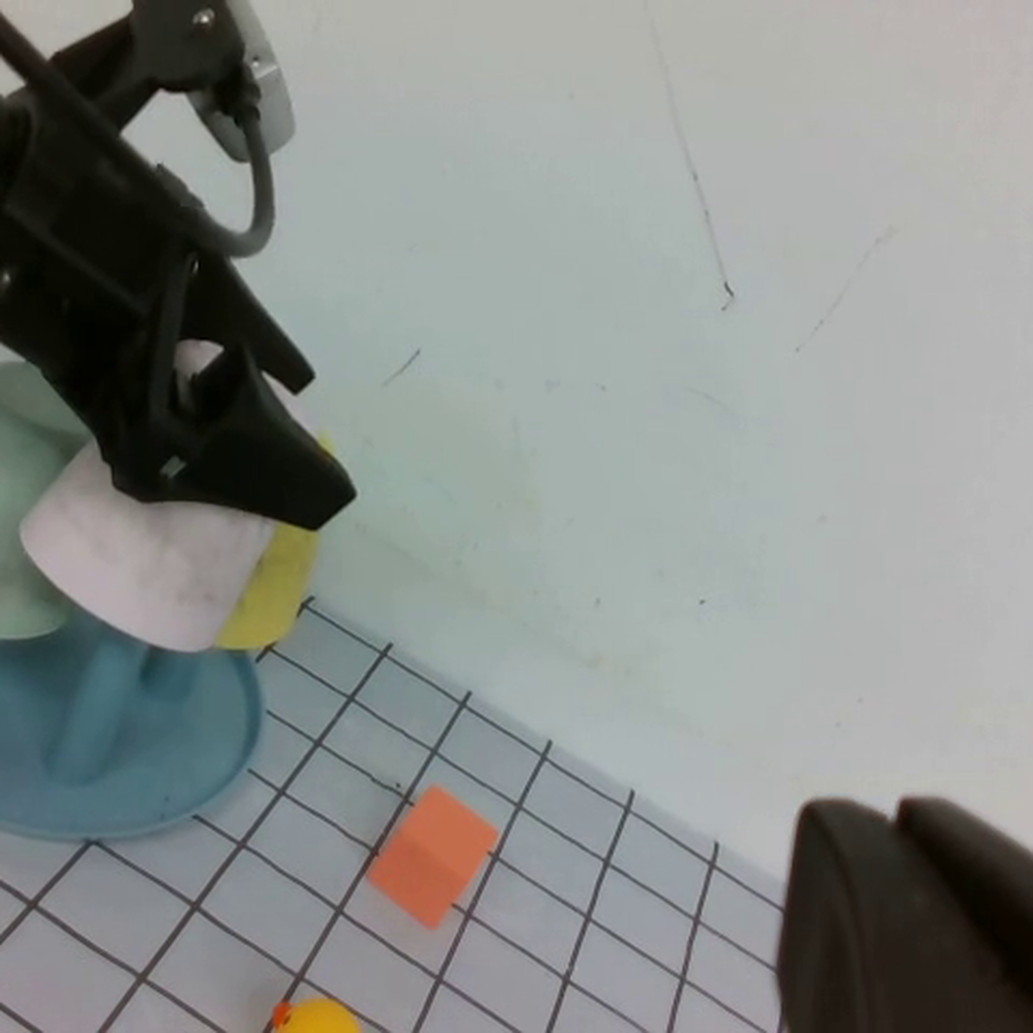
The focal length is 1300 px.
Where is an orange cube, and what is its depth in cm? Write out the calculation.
Location: (444, 840)
Edge pixels: (398, 903), (468, 810)
Apparent size = sqrt((468 - 398)^2 + (903 - 810)^2) = 116 px
Real size ≈ 4.2 cm
Distance from the camera = focal length * real size / apparent size = 1300 * 4.2 / 116 = 47.1 cm
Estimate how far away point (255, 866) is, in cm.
46.5
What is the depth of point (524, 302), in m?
0.495
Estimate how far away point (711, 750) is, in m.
0.558
